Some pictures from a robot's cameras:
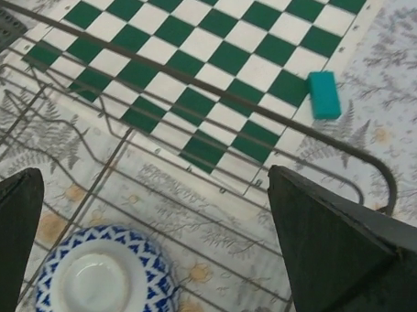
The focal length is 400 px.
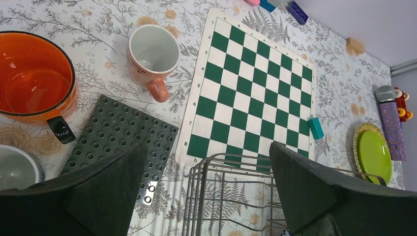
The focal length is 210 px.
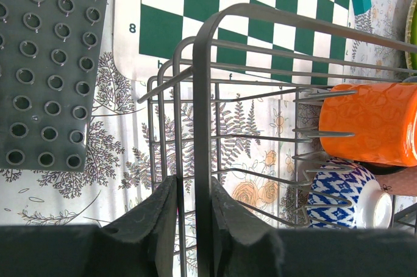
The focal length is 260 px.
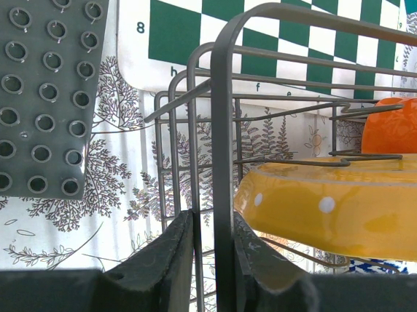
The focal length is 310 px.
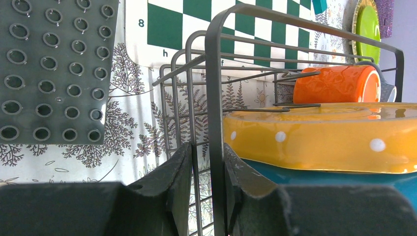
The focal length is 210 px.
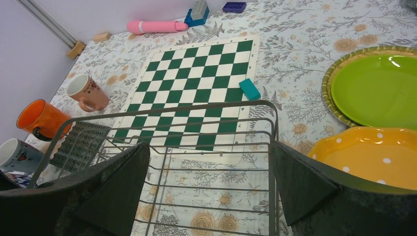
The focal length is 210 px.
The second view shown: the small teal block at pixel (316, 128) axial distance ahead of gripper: 0.228 meters
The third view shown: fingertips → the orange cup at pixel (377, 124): 0.213 meters
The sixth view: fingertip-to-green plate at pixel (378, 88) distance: 0.334 meters
